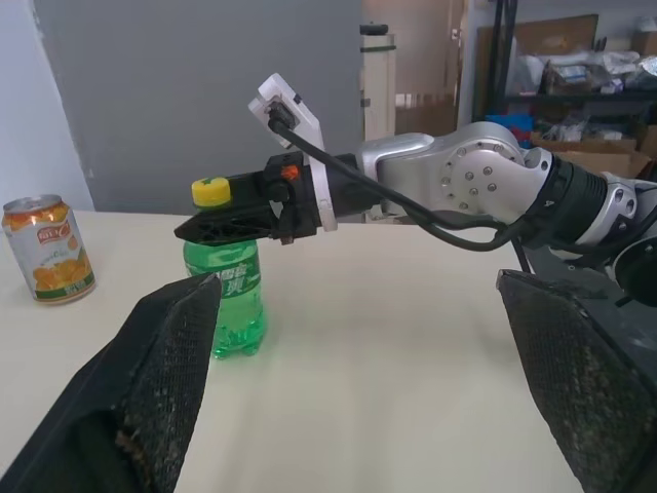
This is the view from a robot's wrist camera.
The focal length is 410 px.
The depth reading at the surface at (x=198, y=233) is 294mm.
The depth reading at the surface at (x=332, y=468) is 262mm.
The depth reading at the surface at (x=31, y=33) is 646mm.
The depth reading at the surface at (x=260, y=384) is 328mm.
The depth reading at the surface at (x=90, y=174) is 760mm.
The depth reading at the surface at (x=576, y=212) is 262mm.
